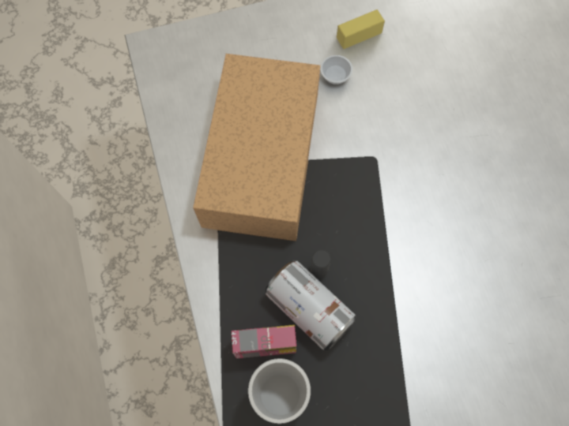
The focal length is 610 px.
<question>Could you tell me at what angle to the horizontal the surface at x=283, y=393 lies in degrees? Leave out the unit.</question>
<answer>0</answer>
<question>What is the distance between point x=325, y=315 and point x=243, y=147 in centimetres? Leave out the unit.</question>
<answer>27</answer>
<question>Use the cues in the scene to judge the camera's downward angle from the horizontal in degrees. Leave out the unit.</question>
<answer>70</answer>
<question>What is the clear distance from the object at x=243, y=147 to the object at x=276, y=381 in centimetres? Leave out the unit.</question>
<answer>19</answer>
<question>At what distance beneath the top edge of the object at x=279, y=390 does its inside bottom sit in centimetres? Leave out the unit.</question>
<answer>9</answer>
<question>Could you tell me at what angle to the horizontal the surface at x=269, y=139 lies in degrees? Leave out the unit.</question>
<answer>0</answer>
